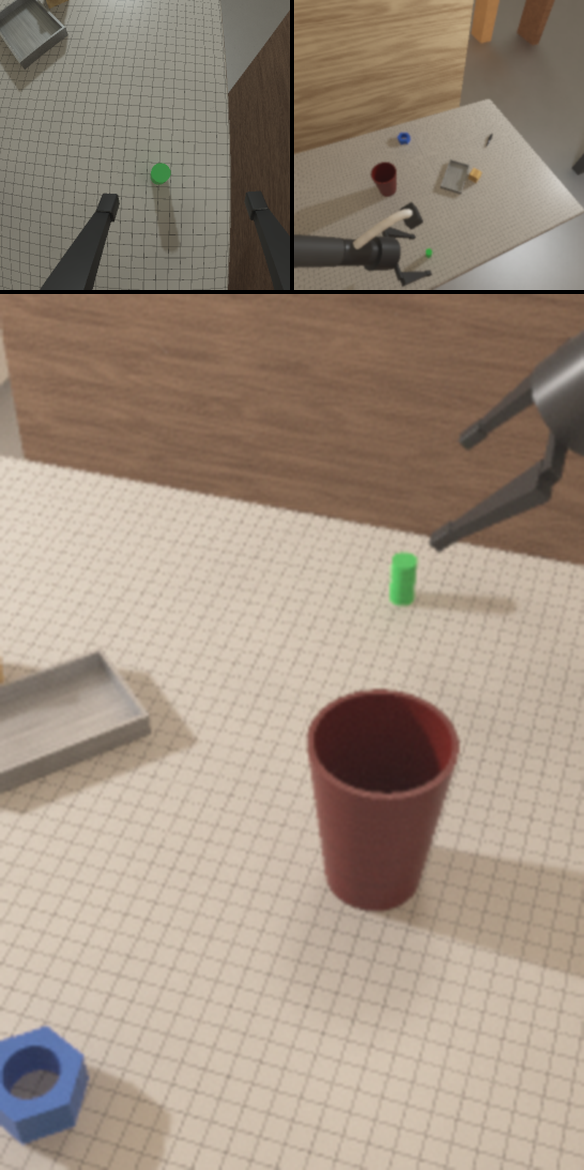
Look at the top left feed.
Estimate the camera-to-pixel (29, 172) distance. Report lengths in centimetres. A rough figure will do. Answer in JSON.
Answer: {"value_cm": 22}
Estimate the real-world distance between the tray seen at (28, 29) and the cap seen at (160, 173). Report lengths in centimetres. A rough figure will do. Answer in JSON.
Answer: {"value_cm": 23}
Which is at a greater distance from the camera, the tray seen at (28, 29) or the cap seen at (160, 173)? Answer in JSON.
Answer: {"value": "tray"}
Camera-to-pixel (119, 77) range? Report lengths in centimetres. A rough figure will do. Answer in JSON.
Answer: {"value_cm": 24}
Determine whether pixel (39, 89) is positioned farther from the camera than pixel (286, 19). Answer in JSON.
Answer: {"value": false}
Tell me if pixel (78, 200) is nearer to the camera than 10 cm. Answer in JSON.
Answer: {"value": false}
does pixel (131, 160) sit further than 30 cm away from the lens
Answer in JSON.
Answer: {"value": false}
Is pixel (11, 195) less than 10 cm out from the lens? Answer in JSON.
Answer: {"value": false}
